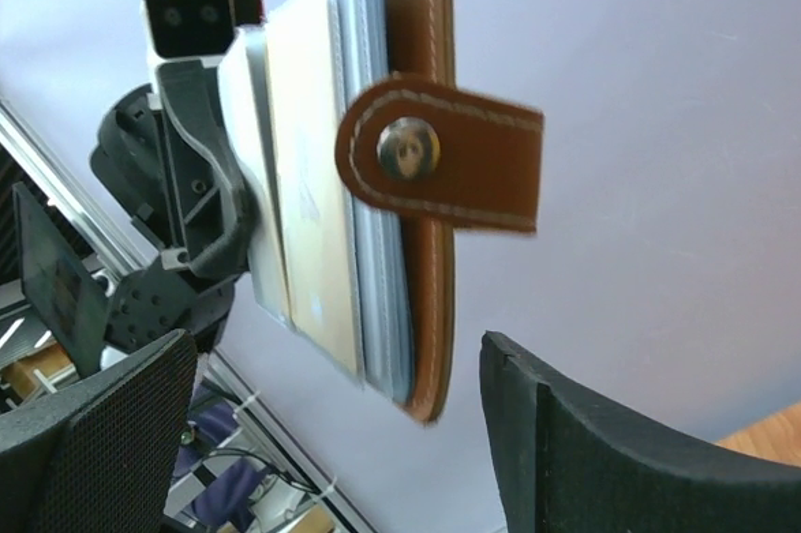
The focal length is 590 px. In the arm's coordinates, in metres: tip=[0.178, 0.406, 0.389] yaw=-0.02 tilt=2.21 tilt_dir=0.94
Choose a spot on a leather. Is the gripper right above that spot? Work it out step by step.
Leather: pixel (475, 192)
Spot straight below the gripper: (336, 347)
Error right in the picture ≈ 0.039 m
Error up in the picture ≈ -0.053 m, ignoring height (the point only appears above the landing spot because of the viewpoint)
Picture right, in the arm's axes = (cos(yaw), sin(yaw)) = (cos(-0.02), sin(-0.02)) = (1.000, -0.020)
Picture up, in the arm's axes = (-sin(yaw), cos(yaw)) = (0.020, 1.000)
Move = error right · picture right + error up · picture up = 0.039 · (1.000, -0.020) + (-0.053) · (0.020, 1.000) = (0.038, -0.054) m
Target = tip + move = (0.178, 0.406) + (0.038, -0.054) = (0.216, 0.352) m
Length of the move = √(0.038² + (-0.054)²) = 0.066 m
Lined up (within 0.02 m)? 0.066 ≥ 0.02, so no
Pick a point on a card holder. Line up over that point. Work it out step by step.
Card holder: pixel (440, 145)
Spot straight below the gripper: (336, 347)
Error right in the picture ≈ 0.039 m
Error up in the picture ≈ -0.057 m, ignoring height (the point only appears above the landing spot because of the viewpoint)
Picture right, in the arm's axes = (cos(yaw), sin(yaw)) = (cos(-0.02), sin(-0.02)) = (1.000, -0.020)
Picture up, in the arm's axes = (-sin(yaw), cos(yaw)) = (0.020, 1.000)
Move = error right · picture right + error up · picture up = 0.039 · (1.000, -0.020) + (-0.057) · (0.020, 1.000) = (0.038, -0.058) m
Target = tip + move = (0.178, 0.406) + (0.038, -0.058) = (0.216, 0.348) m
Length of the move = √(0.038² + (-0.058)²) = 0.069 m
Lined up to begin with (within 0.02 m)? 0.069 ≥ 0.02, so no
